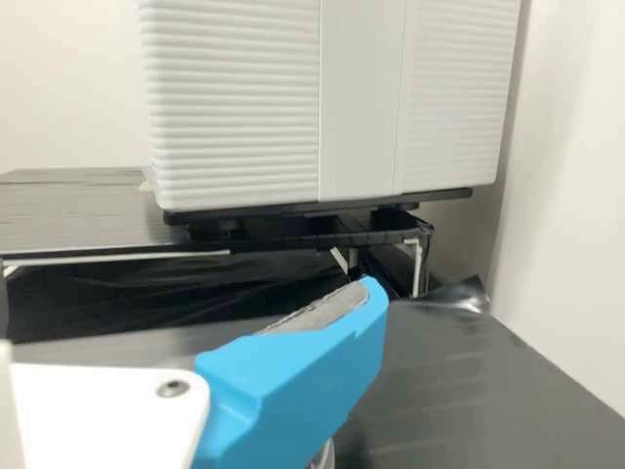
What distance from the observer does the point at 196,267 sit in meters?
0.789

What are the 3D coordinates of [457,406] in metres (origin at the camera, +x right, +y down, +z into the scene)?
(0.059, 0.071, 0.181)

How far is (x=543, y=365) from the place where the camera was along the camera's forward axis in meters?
0.209

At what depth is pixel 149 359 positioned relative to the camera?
0.722 ft

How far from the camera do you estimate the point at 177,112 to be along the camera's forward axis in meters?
0.319

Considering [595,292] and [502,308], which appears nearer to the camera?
[595,292]

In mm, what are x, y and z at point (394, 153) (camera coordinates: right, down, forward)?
(71, -70, 384)

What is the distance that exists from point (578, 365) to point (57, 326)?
636 mm

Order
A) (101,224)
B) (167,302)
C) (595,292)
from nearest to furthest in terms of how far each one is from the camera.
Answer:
1. (595,292)
2. (101,224)
3. (167,302)

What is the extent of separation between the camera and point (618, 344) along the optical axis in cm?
36.1

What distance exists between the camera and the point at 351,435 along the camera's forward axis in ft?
0.546

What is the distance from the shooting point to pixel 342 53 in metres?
0.342

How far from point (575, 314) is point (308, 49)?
1.074 ft

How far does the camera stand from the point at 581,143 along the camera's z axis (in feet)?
1.227

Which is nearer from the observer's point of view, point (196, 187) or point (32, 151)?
point (196, 187)

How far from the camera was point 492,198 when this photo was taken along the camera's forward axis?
0.483 meters

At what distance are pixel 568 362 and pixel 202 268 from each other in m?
0.575

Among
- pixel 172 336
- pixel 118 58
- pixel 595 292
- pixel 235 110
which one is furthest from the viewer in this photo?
pixel 118 58

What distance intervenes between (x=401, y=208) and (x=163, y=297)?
40.5cm

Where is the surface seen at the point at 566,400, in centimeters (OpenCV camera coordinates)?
(10.6, 7.0, 18.5)

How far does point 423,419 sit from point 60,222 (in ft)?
1.473

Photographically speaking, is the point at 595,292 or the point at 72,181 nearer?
the point at 595,292

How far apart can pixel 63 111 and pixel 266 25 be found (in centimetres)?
82.2
